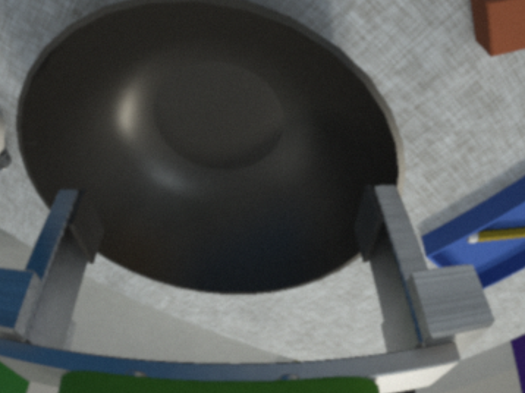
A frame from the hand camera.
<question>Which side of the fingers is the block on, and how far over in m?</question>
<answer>0.130 m right</answer>
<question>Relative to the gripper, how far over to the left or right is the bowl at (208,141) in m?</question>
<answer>0.017 m left</answer>
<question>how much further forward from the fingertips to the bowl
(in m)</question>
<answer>0.100 m</answer>
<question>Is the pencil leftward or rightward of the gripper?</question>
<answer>right</answer>
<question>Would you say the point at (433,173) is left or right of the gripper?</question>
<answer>right</answer>
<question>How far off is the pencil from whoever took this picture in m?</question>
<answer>0.265 m</answer>
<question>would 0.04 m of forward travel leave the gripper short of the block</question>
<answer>yes</answer>
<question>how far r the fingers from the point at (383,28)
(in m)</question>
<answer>0.126 m</answer>
